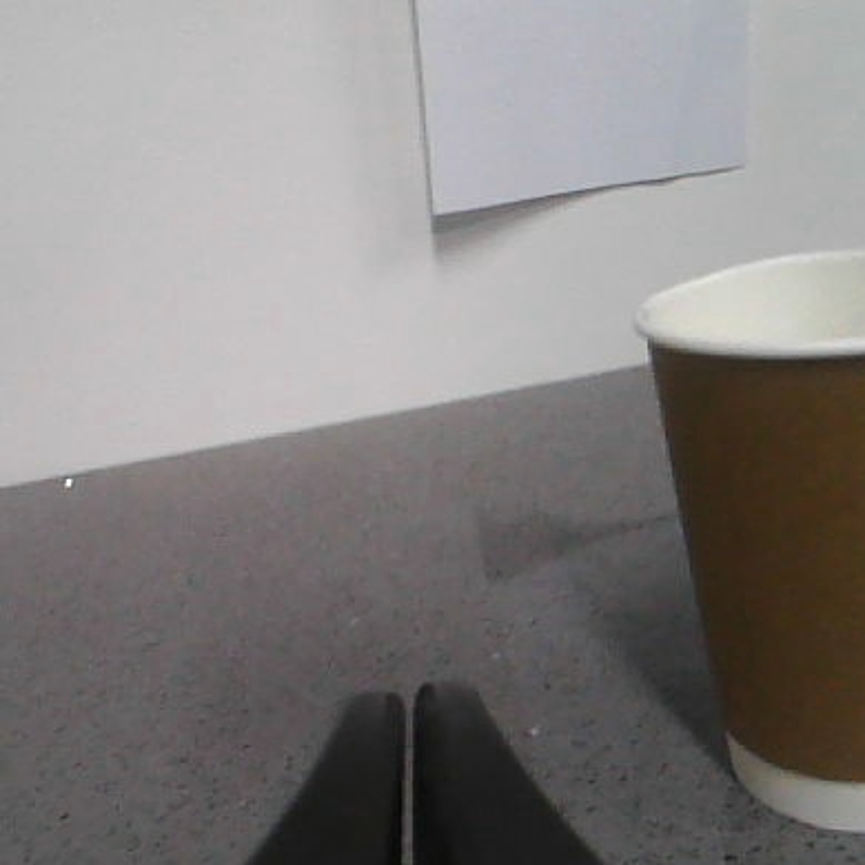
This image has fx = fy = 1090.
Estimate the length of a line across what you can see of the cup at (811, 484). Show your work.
True size ≈ 14.6 cm
Edges: (758, 800), (852, 251)
Size in the image = √((852 - 758)² + (800 - 251)²) = 557 px
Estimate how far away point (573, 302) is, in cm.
67.7
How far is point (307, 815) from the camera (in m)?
0.09
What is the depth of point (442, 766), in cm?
9.7
